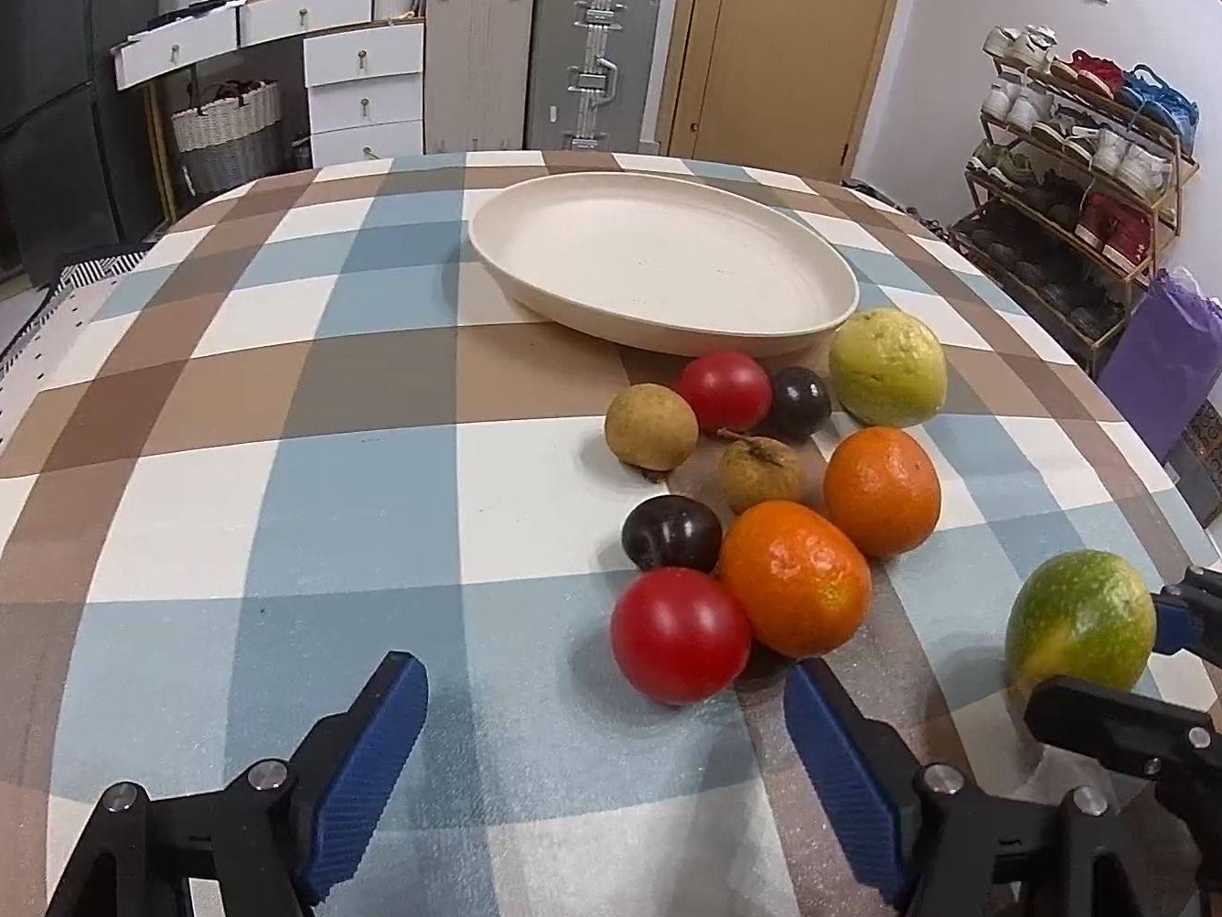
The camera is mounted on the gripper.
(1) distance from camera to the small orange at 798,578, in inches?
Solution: About 5.8 in.
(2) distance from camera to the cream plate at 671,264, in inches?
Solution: About 12.9 in.
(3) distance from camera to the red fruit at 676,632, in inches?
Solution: About 5.2 in.
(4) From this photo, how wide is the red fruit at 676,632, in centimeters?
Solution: About 3.6 cm.
